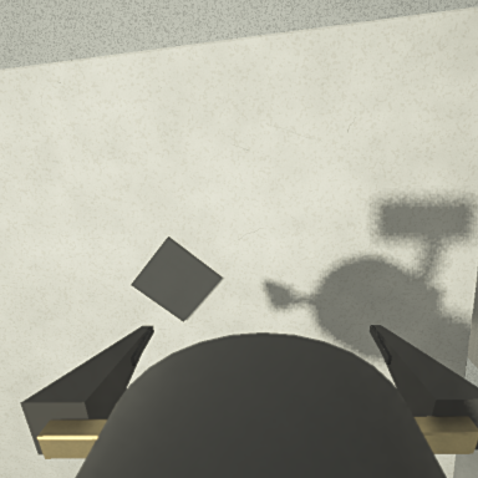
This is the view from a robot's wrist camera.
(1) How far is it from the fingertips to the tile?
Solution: 0.149 meters
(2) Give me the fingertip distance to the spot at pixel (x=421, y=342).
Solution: 0.216 meters
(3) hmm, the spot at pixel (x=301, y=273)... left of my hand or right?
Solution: right
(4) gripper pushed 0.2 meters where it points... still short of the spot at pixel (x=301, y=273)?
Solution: nope
